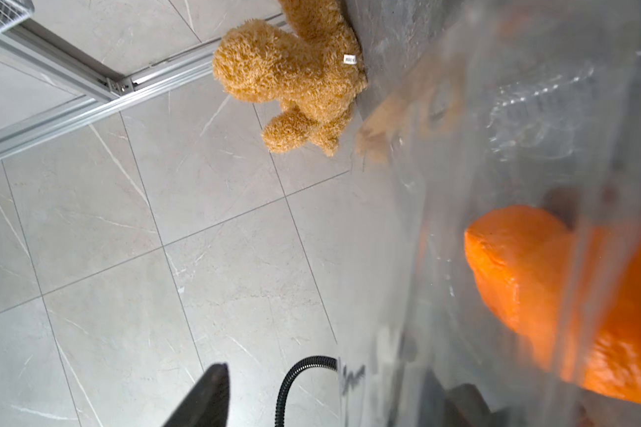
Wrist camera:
Input: What translation, sideways and vertical only, points the jaws at the teddy bear @ (300, 68)?
Output: Left by 25 mm, then up by 40 mm.
Input: How far must the end effector move forward until its tips are level with the teddy bear @ (300, 68)?
Output: Around 307 mm.
